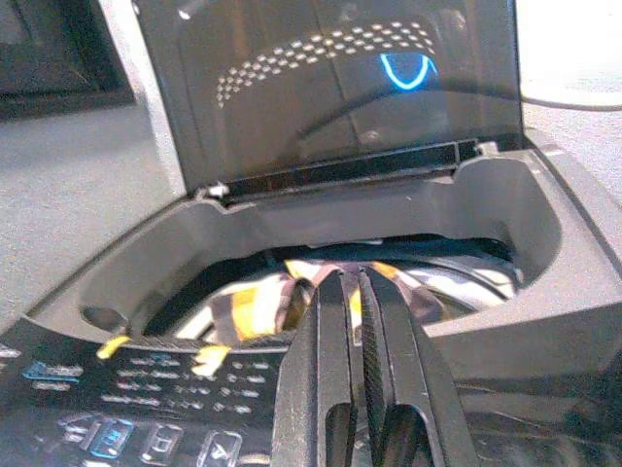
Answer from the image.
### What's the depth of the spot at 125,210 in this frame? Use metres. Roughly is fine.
0.64

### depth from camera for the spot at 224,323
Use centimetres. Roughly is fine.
45

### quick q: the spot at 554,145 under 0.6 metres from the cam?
Yes.

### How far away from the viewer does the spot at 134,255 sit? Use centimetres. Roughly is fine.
44

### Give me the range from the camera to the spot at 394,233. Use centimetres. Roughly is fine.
46

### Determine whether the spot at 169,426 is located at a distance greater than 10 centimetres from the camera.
Yes.

